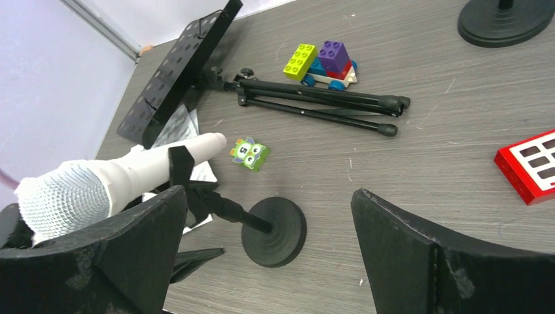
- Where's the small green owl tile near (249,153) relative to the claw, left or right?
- It's left for the small green owl tile near (249,153).
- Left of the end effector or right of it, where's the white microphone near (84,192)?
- Left, no doubt.
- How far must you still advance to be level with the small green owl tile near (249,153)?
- 0.26 metres ahead.
